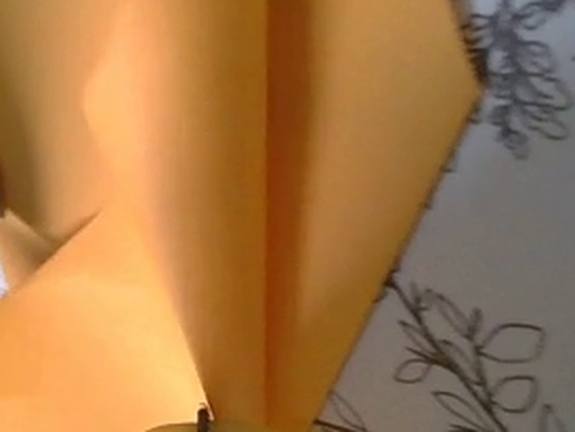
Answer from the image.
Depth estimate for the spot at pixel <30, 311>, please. Close to 0.130 meters.
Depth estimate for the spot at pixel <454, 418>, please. Close to 0.080 meters.
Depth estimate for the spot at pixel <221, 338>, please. Close to 0.093 meters.
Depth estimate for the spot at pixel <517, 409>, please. Close to 0.075 meters.
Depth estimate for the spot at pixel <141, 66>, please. Close to 0.088 meters.
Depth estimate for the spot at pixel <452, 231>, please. Close to 0.073 meters.
